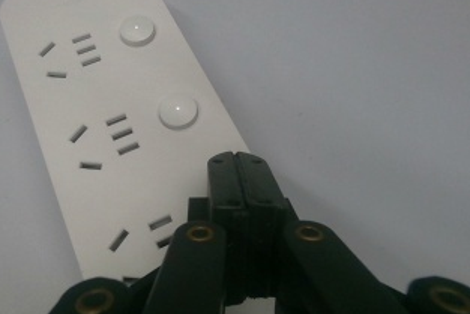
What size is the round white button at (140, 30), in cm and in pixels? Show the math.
True size ≈ 1.4 cm
Opposite edges: (120, 30), (155, 30)
Apparent size = 155 − 120 = 35 px
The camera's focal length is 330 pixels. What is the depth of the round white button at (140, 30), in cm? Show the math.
Distance from the camera = focal length × true size ÷ apparent size = 330 × 1.4 ÷ 35 = 13.2 cm
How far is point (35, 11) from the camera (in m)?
0.140
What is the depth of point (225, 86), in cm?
16.4
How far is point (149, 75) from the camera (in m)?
0.129
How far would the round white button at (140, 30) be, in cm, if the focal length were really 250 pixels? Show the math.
Distance from the camera = focal length × true size ÷ apparent size = 250 × 1.4 ÷ 35 = 10.0 cm
